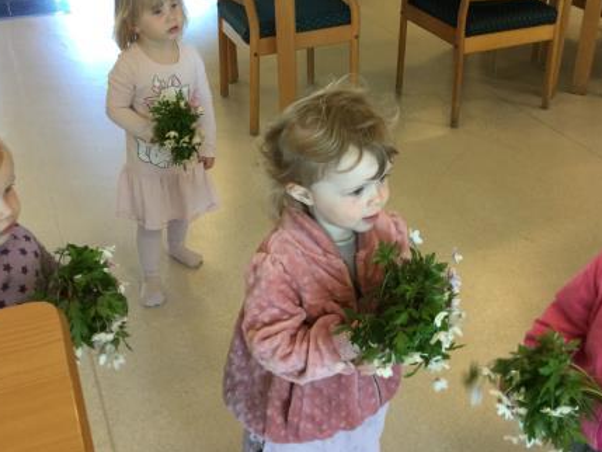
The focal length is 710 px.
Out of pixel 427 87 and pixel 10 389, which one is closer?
pixel 10 389

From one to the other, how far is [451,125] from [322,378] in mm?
2605

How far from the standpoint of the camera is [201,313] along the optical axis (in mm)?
2439

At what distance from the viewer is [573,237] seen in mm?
2770

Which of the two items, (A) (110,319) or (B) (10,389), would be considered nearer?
(B) (10,389)

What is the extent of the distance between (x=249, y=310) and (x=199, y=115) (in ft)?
3.38

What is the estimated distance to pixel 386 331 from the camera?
3.57 feet

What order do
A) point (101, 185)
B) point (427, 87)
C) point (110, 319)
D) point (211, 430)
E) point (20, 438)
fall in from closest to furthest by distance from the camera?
point (20, 438)
point (110, 319)
point (211, 430)
point (101, 185)
point (427, 87)

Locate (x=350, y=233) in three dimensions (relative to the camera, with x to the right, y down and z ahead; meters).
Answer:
(0.09, 0.01, 1.28)

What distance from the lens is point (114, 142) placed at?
349 centimetres

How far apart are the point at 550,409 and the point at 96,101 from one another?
334cm

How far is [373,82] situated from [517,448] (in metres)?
2.64

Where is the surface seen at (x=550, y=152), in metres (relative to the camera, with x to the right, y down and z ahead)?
(1.20, -0.35, 3.37)

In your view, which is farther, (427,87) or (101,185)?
(427,87)

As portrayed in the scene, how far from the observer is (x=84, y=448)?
28.6 inches

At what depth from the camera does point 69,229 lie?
2.86m

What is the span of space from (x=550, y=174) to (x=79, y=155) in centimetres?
220

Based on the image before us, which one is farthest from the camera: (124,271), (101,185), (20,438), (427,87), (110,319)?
(427,87)

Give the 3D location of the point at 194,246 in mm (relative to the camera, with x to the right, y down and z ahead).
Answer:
(-416, 80, 2781)

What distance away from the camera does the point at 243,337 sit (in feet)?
4.43

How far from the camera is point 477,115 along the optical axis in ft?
12.3

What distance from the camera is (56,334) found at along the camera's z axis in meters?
0.86

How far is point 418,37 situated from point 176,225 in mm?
2787
